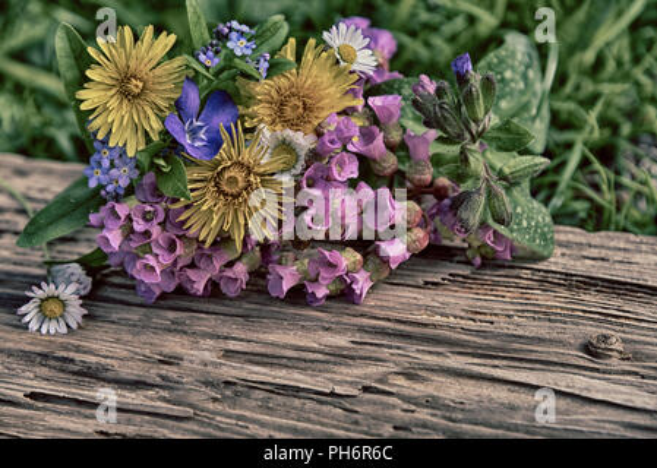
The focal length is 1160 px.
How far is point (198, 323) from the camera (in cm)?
41.6
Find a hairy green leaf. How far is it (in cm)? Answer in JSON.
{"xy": [62, 214], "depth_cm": 41.1}
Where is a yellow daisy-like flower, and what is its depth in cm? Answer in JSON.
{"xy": [132, 88], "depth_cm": 38.2}
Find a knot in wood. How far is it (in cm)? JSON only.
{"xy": [607, 347], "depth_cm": 39.3}
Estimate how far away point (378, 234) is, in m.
0.417
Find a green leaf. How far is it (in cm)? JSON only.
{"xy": [73, 72], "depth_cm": 40.2}
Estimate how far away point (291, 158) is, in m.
0.400
